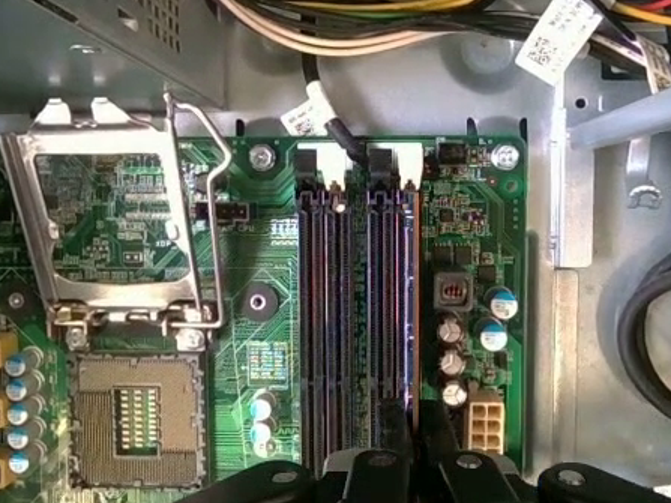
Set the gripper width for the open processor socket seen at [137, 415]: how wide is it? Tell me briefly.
The real width of the open processor socket seen at [137, 415] is roughly 1.6 inches.
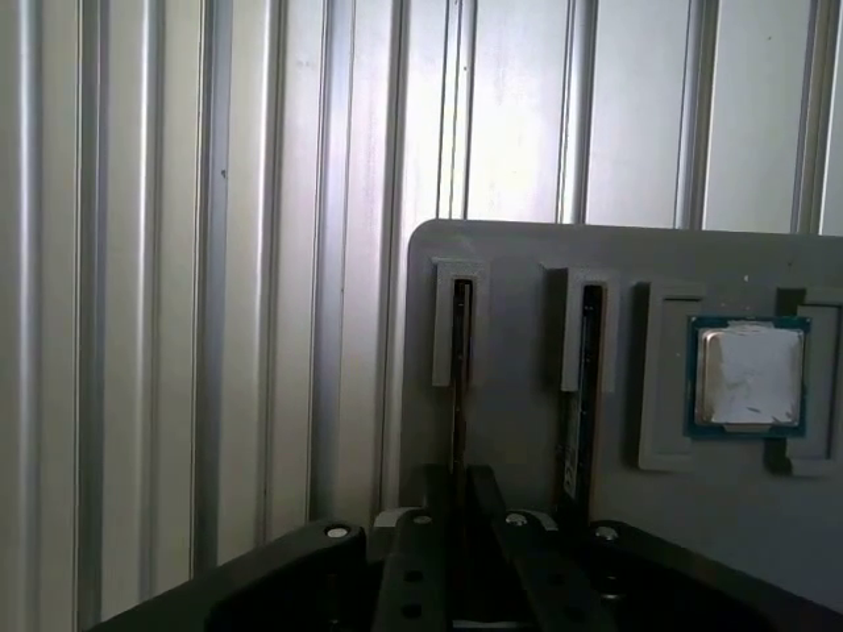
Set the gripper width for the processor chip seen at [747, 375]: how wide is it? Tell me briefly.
The real width of the processor chip seen at [747, 375] is roughly 1.3 inches.
